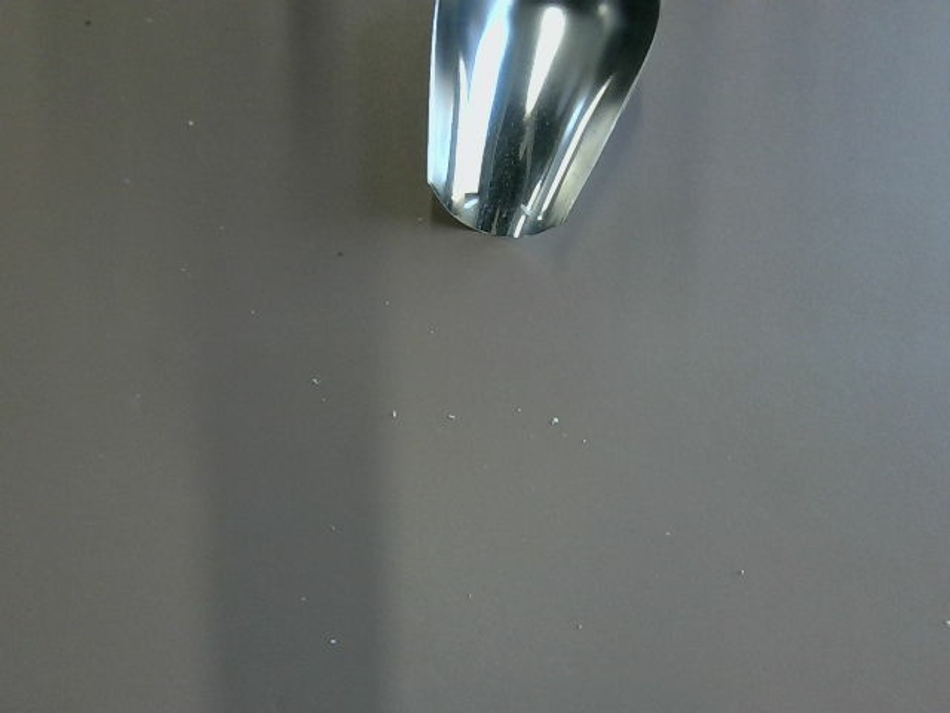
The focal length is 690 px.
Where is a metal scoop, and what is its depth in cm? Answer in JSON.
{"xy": [532, 77], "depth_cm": 31.5}
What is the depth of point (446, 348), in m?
0.342
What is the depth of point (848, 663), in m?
0.349
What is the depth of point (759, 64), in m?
0.334
